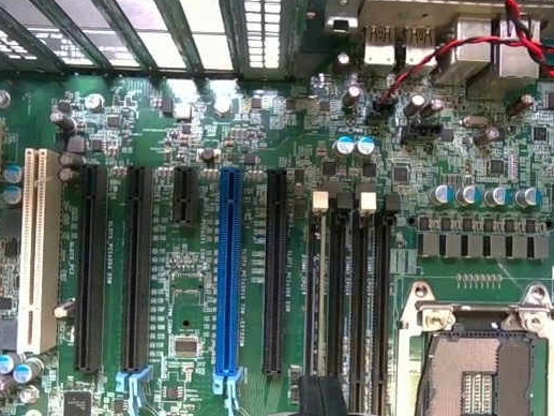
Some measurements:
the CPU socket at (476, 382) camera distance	18.8 cm
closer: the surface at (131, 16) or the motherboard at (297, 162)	the surface at (131, 16)
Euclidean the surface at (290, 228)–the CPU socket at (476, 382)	11.2 cm
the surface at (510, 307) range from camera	18.9 cm
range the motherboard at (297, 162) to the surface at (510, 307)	11.9 cm
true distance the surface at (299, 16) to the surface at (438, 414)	17.7 cm
